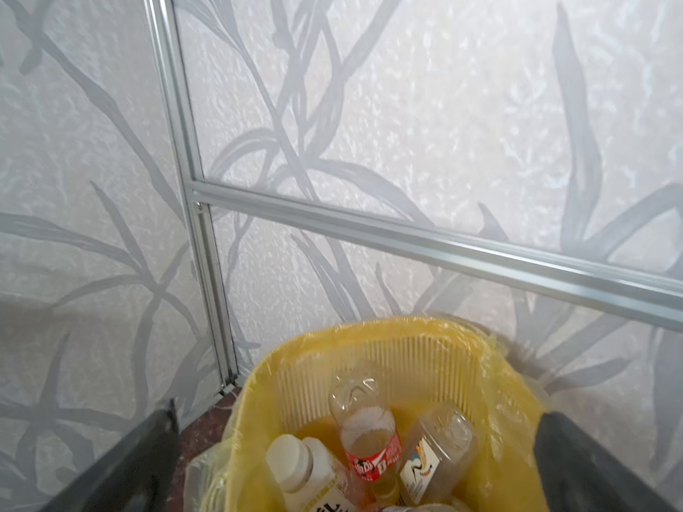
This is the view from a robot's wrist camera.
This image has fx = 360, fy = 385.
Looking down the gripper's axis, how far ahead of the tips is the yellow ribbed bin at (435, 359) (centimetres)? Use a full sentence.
In the pointing direction, the distance still to close between the jaws and the yellow ribbed bin is 24.0 centimeters.

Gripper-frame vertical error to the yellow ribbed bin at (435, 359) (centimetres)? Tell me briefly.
Move 23.2 centimeters down.

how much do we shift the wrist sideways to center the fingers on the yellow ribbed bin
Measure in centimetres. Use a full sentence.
Relative to the jaws, the side-to-side position of the yellow ribbed bin is 9.9 centimeters right.

